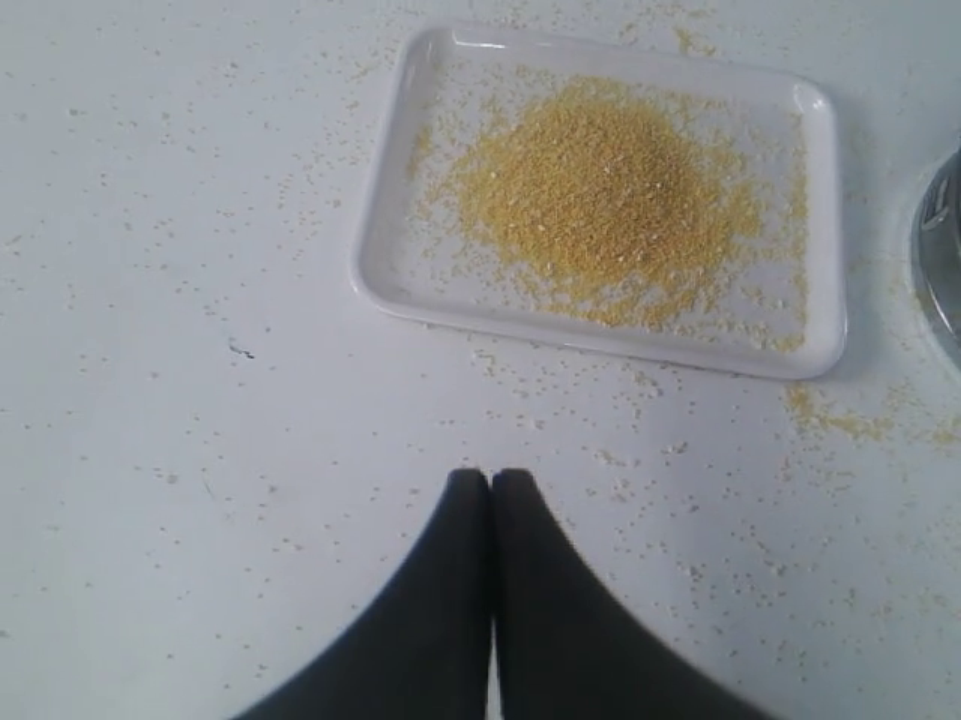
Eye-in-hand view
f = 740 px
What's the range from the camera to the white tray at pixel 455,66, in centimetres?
Depth: 44.6 cm.
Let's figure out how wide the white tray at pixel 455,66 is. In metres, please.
Maybe 0.261 m.
